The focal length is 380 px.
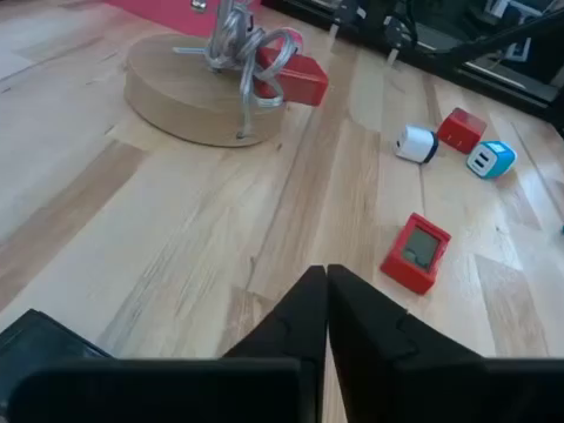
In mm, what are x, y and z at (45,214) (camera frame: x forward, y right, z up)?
(221, -135, -2)

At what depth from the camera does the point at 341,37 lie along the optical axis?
652 millimetres

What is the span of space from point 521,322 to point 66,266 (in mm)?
298

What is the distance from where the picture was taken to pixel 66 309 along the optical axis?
185 millimetres

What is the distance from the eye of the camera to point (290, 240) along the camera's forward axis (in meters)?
0.262

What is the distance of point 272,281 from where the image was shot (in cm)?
23.2

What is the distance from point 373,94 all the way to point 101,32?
1.069 ft

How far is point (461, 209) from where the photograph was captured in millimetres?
356

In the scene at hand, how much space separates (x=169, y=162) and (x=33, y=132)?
3.60 inches

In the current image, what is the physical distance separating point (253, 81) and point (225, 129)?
43mm

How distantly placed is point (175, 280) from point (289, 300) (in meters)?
0.147

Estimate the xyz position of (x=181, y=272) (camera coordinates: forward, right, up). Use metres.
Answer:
(0.218, -0.057, -0.034)

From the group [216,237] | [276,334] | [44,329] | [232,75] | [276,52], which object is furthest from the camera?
[232,75]

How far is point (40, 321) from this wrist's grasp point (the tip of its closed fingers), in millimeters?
130

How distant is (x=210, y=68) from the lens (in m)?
0.327

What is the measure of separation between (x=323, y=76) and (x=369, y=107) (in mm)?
154

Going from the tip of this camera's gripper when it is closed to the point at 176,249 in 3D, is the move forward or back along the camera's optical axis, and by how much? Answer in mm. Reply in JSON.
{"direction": "forward", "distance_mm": 120}

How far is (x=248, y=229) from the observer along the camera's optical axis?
258 millimetres

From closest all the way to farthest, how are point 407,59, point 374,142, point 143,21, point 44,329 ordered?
point 44,329
point 374,142
point 143,21
point 407,59

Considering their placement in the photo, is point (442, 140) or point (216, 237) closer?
point (216, 237)

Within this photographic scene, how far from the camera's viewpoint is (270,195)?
290 millimetres

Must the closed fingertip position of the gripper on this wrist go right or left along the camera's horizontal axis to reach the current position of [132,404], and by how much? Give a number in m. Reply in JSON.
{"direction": "left", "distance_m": 0.028}

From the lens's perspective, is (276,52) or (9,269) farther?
(276,52)

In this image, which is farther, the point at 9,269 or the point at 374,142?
the point at 374,142

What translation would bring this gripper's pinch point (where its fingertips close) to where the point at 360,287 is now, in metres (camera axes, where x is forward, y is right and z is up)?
(-0.021, 0.004, 0.003)

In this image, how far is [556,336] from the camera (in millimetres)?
267

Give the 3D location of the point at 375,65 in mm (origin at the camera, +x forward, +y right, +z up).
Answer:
(597, 148, 231)
